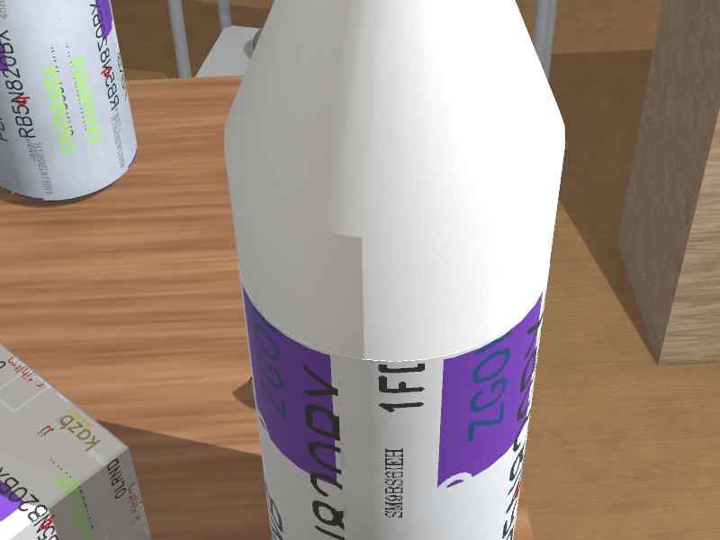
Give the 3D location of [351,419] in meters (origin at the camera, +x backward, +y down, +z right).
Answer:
(-0.267, 0.035, -0.002)

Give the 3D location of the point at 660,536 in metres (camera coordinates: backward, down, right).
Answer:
(-1.448, 0.340, 0.383)

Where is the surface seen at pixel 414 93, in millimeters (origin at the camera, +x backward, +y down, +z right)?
(-216, -34, 10)

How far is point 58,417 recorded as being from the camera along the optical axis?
33.7 centimetres

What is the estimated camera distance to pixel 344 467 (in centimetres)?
28.0

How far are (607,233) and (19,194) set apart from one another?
1.467 meters

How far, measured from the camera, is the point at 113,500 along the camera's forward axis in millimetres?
336

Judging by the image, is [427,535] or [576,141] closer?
[427,535]

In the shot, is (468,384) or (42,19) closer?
(468,384)

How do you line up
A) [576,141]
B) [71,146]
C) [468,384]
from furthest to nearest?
1. [576,141]
2. [71,146]
3. [468,384]

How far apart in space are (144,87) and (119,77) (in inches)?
3.40

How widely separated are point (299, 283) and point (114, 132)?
0.299 metres

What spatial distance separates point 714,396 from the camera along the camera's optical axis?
5.303ft

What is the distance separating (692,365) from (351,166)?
152.6 centimetres

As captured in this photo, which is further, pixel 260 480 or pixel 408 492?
pixel 260 480

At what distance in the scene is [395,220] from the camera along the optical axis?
0.225 m

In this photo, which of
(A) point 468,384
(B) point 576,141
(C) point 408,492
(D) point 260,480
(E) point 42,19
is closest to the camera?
(A) point 468,384

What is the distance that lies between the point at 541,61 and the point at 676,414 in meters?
0.527

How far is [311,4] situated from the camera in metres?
0.217

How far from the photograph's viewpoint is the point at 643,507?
148.1cm

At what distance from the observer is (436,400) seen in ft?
0.858

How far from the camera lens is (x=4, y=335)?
0.467 meters

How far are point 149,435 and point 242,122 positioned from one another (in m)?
0.216
